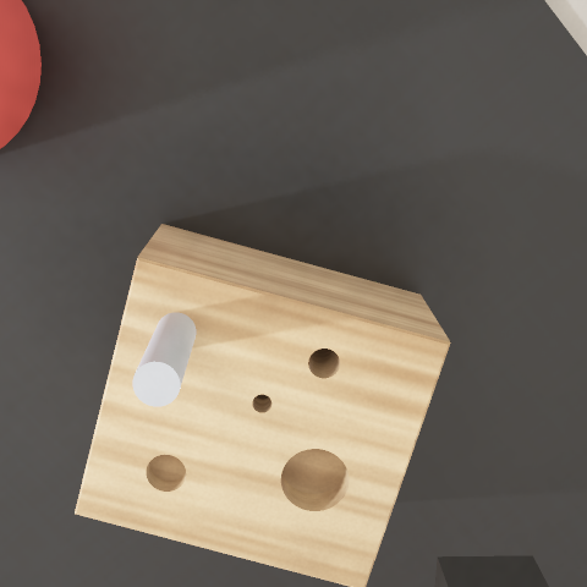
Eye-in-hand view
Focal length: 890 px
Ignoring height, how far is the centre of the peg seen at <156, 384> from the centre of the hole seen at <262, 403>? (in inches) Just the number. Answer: 0.9
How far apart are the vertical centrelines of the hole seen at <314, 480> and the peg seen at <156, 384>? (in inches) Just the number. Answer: 1.7
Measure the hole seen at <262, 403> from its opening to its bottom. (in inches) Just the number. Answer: 0.3
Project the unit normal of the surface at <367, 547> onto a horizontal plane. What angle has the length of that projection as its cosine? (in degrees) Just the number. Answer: 90
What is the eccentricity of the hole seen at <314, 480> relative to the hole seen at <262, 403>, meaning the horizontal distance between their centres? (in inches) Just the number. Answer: 0.8
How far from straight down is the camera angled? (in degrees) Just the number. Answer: 14
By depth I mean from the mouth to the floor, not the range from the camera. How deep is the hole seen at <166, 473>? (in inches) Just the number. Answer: 0.2
